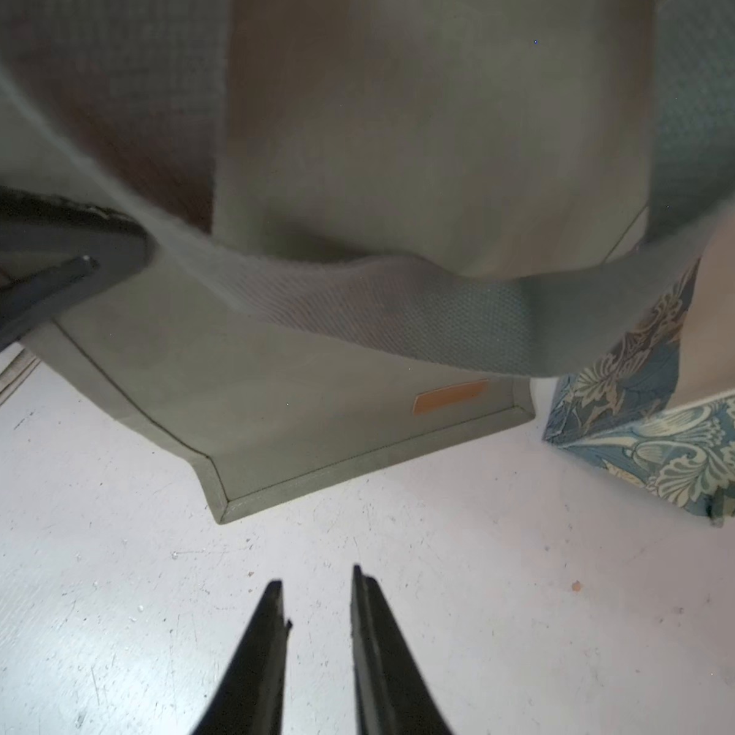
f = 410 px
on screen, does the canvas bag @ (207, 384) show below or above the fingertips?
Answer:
Above
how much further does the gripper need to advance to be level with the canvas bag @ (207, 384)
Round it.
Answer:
~10 centimetres
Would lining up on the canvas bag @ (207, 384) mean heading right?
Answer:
No
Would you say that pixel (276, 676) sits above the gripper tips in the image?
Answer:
No
